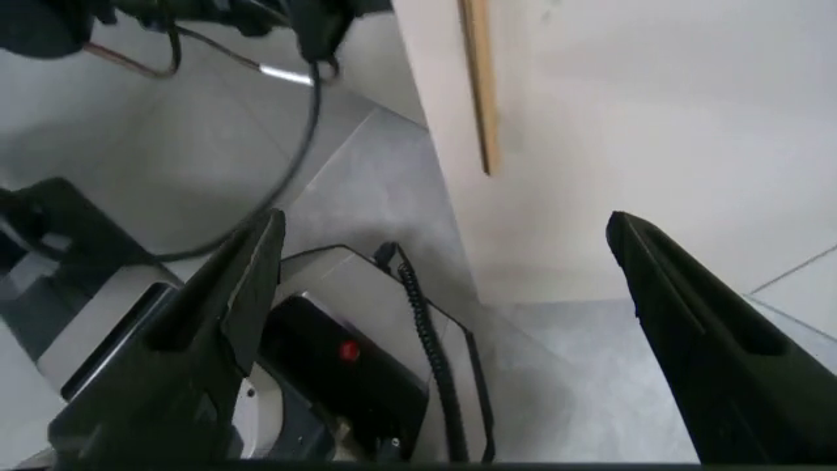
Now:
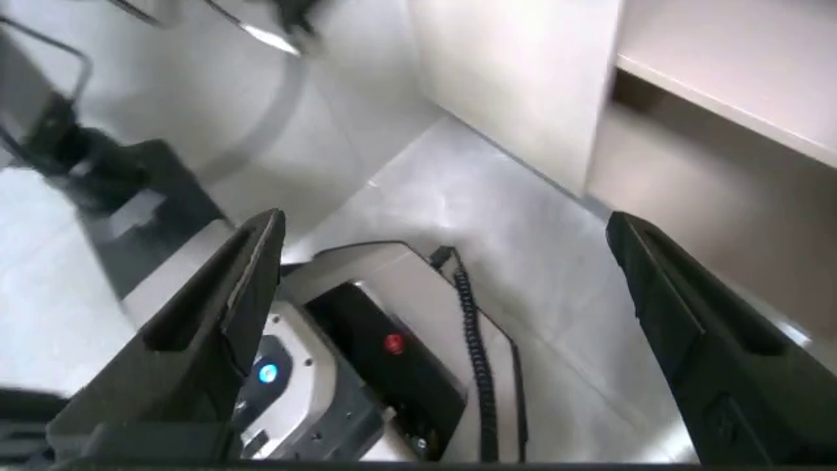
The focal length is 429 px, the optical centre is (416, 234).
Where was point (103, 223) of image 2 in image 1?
[4, 280]
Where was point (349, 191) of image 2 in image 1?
[288, 198]
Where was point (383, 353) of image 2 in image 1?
[339, 363]
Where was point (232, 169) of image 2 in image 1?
[156, 194]
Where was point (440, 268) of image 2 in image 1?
[386, 266]
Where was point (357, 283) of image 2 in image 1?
[304, 294]
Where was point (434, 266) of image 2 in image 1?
[379, 265]
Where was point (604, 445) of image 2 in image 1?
[571, 408]
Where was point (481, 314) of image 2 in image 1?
[431, 307]
